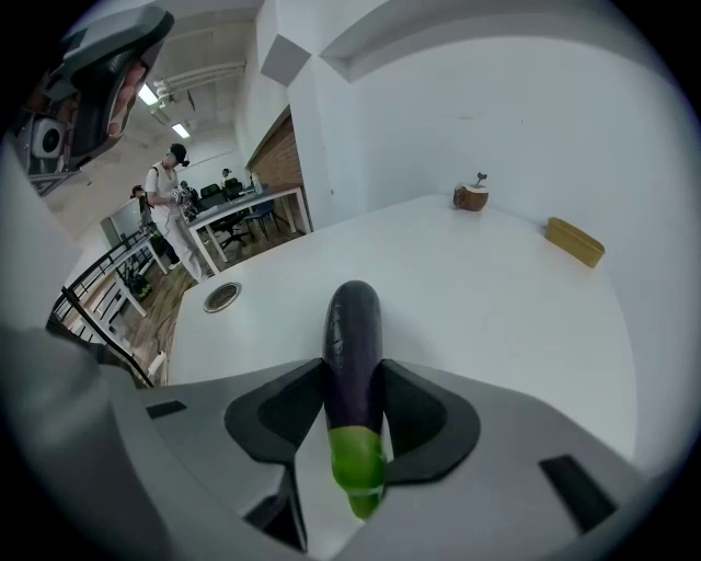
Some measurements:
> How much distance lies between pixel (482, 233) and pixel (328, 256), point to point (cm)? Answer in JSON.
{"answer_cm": 32.9}
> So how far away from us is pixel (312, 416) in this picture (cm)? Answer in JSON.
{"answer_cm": 8.3}
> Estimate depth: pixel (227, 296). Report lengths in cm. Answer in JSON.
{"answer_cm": 22.3}
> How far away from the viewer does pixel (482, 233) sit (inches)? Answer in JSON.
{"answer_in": 11.6}
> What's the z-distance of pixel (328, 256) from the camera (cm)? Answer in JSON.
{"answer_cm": 28.0}
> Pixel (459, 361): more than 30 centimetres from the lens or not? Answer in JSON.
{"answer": false}
